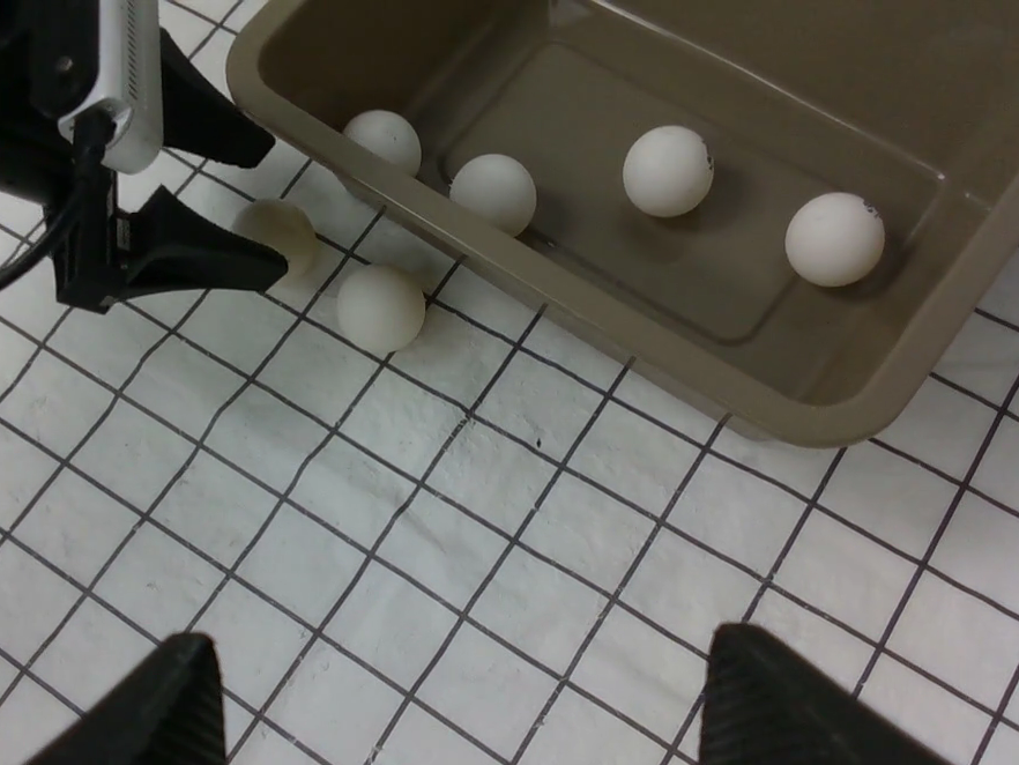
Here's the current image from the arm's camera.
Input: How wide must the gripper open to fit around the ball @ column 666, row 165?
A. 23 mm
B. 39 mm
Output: B
